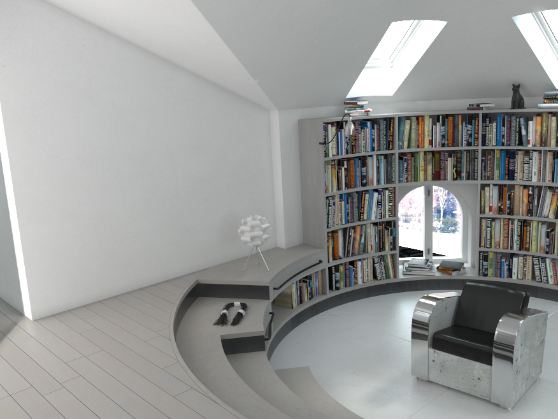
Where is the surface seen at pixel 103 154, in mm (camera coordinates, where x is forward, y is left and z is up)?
(4711, 1458, 461)

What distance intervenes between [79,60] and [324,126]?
2453mm

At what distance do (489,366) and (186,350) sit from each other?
88.6 inches

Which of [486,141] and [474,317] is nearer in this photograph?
[474,317]

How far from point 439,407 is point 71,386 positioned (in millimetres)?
2617

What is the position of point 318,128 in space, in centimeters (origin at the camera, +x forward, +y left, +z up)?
(577, -41, 83)

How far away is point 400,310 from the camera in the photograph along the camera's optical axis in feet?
19.9

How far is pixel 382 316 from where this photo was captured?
5931 millimetres

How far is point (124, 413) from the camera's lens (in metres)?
3.12

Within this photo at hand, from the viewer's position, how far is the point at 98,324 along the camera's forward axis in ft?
14.3

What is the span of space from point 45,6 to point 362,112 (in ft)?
10.6

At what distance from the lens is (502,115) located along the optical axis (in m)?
6.04

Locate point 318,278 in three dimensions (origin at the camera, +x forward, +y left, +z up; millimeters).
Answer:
(6100, -424, -743)

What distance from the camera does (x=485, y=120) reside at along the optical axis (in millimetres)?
6111

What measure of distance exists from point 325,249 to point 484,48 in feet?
8.43

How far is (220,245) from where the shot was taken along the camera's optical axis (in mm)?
5653

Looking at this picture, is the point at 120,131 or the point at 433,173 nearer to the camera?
the point at 120,131

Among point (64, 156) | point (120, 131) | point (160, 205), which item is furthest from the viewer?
point (160, 205)

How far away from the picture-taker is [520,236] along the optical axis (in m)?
6.18

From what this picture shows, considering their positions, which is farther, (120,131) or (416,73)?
(416,73)

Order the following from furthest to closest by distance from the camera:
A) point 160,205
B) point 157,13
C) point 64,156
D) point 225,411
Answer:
point 160,205, point 64,156, point 157,13, point 225,411

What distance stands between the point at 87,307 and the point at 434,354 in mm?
2843

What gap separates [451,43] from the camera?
17.9 ft
